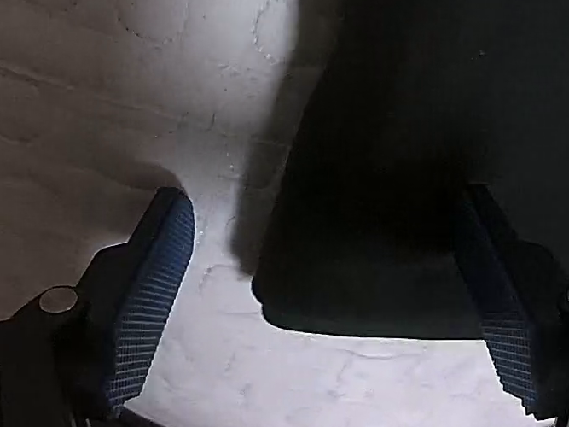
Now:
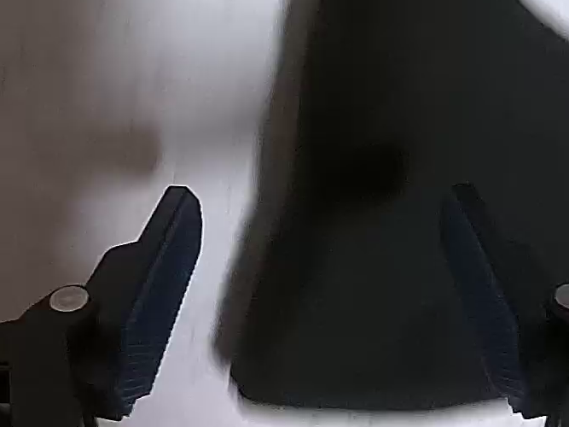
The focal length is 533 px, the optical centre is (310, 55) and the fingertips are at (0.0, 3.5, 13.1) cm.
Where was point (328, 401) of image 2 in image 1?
[370, 329]
